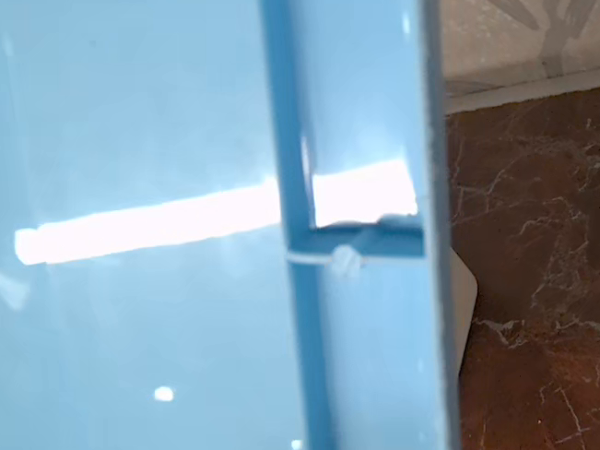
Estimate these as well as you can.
Input: Estimate the distance from the camera to the spot at column 276, row 303. Measure in mm. Roughly is fine.
Output: 102 millimetres
Input: How far away does the spot at column 244, row 230 sit from the point where this was shot (mm)? Roughly is fine.
Output: 102 millimetres
Input: How far away does the spot at column 106, row 18 sit from the point where this was shot (mm)? Roughly is fine.
Output: 105 millimetres
Input: Give the depth of the spot at column 236, row 271 relative to the camera. Measure in mm. Roughly is fine.
Output: 105 millimetres
Input: Depth to the spot at column 102, row 53, please. Measure in mm. Roughly is fine.
Output: 107 millimetres
Input: Estimate the camera's range to the spot at column 364, row 328. Measure in mm. Roughly is fine.
Output: 93 millimetres
Input: Please tell me the depth of the spot at column 266, row 301 as seen from the camera. Measure in mm. Roughly is fine.
Output: 103 millimetres
